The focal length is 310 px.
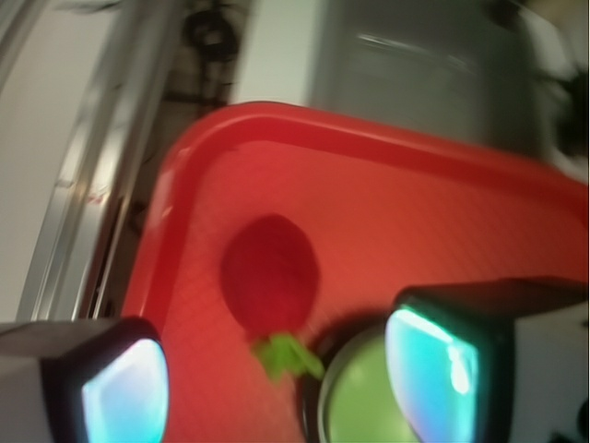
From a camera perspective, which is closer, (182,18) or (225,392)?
(225,392)

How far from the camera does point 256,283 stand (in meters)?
0.123

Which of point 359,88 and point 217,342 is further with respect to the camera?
point 359,88

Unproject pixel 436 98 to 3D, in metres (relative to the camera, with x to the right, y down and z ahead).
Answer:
(0.105, -0.085, 0.197)

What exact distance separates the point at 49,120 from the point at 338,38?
0.622 feet

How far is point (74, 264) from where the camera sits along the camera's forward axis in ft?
0.452

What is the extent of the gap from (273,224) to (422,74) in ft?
0.523

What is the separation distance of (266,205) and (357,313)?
0.248ft

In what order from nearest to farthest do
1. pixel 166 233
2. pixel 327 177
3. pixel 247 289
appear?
1. pixel 247 289
2. pixel 166 233
3. pixel 327 177

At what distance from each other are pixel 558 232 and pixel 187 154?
23.3cm

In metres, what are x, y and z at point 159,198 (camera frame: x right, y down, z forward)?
(-0.060, -0.013, 0.151)

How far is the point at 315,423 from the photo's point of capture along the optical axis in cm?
12.8

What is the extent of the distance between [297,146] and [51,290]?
147 millimetres

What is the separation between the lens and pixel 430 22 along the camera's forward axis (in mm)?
213

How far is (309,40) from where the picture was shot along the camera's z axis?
0.651 feet

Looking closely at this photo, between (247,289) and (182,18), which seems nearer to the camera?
(247,289)

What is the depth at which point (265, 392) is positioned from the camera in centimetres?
14.7

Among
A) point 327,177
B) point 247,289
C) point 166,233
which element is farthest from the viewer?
point 327,177

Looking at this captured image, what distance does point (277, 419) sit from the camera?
144 mm

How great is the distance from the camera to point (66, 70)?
175mm

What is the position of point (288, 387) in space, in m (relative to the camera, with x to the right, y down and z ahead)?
(0.004, 0.080, 0.148)

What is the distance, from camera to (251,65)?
18.9 centimetres

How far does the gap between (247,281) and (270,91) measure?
12.2cm
